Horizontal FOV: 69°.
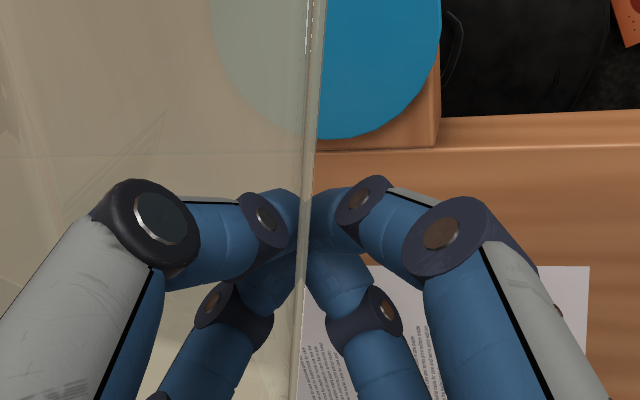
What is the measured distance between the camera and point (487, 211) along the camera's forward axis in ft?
0.25

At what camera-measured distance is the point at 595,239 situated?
206mm

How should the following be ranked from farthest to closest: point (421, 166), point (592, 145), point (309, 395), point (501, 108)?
1. point (501, 108)
2. point (309, 395)
3. point (421, 166)
4. point (592, 145)

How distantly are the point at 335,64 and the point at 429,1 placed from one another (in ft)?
0.15

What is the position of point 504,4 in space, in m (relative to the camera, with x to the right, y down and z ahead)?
(0.279, -0.296, 0.702)

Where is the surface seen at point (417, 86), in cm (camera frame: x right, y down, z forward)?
(4.0, -4.7, 19.2)

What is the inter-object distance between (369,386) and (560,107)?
2.570 feet

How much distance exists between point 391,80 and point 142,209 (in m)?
0.14

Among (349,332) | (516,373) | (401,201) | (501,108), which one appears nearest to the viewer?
(516,373)

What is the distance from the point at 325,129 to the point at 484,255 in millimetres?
151

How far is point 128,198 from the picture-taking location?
75mm

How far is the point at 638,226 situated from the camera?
0.649 ft

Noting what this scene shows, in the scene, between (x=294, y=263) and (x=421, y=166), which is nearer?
(x=294, y=263)

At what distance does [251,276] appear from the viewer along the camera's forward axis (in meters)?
0.13

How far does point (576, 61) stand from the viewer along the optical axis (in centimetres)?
72.6

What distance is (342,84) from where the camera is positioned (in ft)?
0.66

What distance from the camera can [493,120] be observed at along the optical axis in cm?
22.6

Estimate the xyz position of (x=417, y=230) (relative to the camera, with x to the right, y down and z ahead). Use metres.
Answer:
(0.018, 0.006, 0.086)

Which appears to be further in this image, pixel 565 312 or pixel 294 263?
pixel 565 312

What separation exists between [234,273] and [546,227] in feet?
0.54

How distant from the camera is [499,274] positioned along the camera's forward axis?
66mm

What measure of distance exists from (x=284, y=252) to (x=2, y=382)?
77 mm

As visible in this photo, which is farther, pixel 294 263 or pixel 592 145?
pixel 592 145
